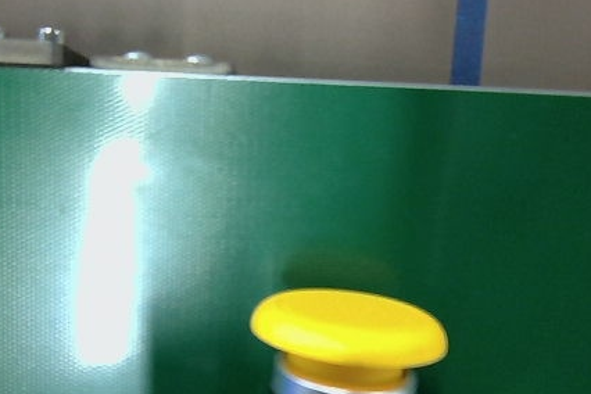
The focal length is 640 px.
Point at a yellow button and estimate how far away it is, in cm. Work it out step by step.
Position in the image: (353, 340)
Endpoints: (252, 325), (445, 353)
Span in pixels = √((445 - 252)² + (353 - 325)²) = 195 px
Real span ≈ 4.1 cm
Depth = focal length × real span / span in pixels = 640 × 4.1 / 195 = 13.5 cm
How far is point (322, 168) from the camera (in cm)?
15.4
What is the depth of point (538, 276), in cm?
15.7
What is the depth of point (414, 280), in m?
0.157
